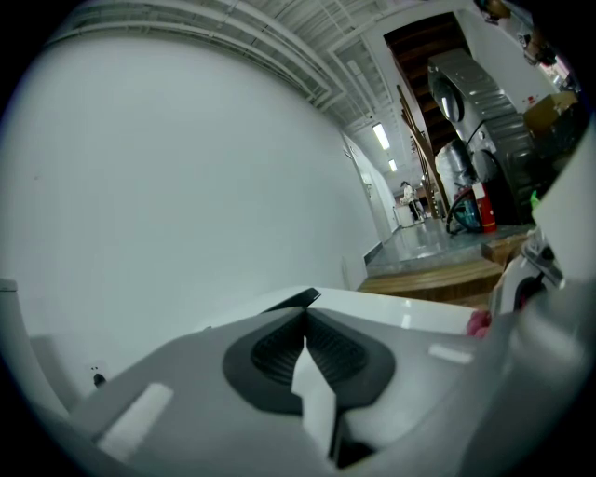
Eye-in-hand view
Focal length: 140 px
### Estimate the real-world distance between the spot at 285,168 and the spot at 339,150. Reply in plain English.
Just about 52.4 inches.

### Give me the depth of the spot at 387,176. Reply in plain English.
The depth is 184.4 inches.

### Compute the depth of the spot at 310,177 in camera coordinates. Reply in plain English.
I'd say 37.4 inches.

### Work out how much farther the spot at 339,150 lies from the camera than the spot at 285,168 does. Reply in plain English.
The gap is 35.3 inches.

